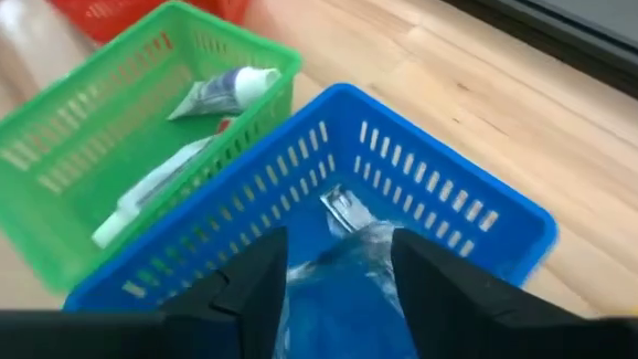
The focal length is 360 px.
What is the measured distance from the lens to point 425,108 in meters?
0.235

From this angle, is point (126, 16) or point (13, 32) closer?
point (126, 16)

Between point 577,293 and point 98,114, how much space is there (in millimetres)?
282

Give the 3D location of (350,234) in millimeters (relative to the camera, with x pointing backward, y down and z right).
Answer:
(-184, 28, 16)

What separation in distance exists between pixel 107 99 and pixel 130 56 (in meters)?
0.031

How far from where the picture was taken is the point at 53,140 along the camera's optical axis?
208 millimetres

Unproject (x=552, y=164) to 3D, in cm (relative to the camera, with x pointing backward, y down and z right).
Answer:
(-20.6, -0.9, 13.4)

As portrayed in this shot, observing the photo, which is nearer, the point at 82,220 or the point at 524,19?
the point at 82,220

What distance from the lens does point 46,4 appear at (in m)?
0.344

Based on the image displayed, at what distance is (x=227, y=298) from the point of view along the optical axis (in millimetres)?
62

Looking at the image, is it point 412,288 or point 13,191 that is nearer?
point 412,288

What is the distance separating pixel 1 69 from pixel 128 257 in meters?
0.286

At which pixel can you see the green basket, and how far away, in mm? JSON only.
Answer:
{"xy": [62, 133], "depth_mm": 209}

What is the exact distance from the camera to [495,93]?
9.32 inches

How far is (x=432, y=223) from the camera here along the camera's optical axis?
0.581ft

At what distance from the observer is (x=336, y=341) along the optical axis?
0.542ft

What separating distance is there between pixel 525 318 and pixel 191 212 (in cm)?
12.2

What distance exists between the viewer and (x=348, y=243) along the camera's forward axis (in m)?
0.182
